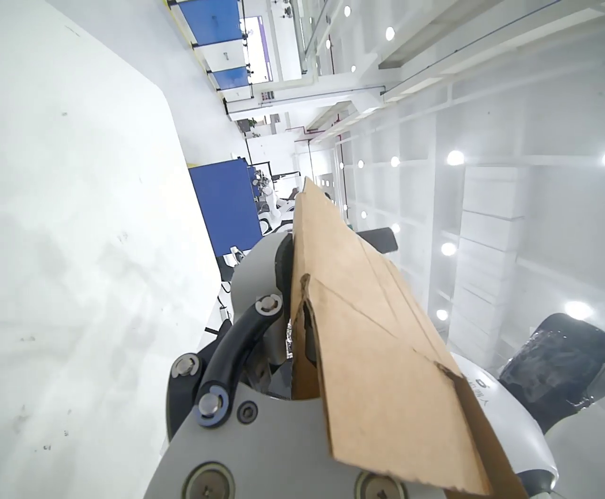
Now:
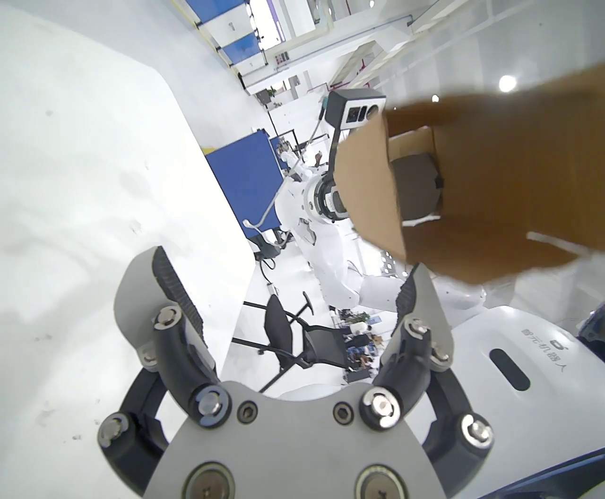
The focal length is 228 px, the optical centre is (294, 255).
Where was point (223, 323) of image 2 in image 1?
[184, 344]
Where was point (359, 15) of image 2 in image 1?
[341, 76]
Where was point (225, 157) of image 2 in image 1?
[206, 177]
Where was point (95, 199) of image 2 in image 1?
[91, 205]
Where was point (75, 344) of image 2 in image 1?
[55, 350]
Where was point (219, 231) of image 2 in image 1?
[193, 250]
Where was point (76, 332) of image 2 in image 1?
[57, 338]
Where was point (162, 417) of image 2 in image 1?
[124, 435]
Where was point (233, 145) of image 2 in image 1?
[212, 166]
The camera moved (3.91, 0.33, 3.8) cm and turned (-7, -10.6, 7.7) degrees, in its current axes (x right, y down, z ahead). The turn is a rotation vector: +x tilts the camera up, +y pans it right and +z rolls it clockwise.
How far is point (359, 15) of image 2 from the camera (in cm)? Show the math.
Same point in image 1: (341, 76)
Lens distortion: too large to triangulate
Depth ≈ 550.6 cm
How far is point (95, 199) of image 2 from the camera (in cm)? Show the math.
Same point in image 1: (91, 205)
Lens distortion: too large to triangulate
Depth ≈ 27.8 cm
